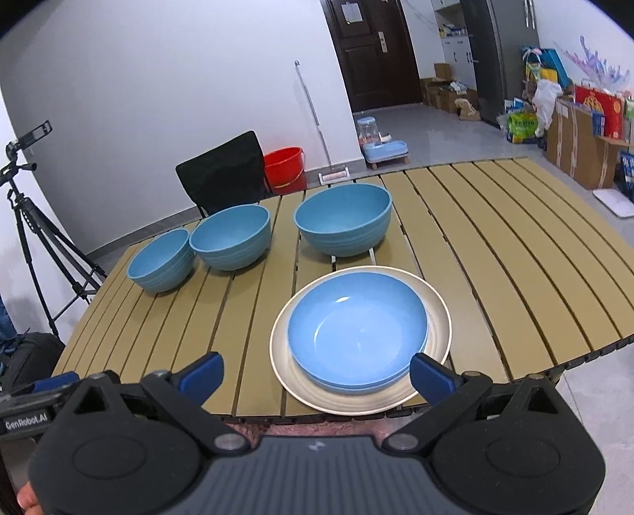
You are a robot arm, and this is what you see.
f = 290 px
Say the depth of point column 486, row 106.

215.9 cm.

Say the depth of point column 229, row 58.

134.5 cm.

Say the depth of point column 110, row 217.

207.1 cm.

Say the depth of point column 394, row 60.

299.5 cm.

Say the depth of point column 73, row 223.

206.9 cm.

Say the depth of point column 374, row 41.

281.9 cm.

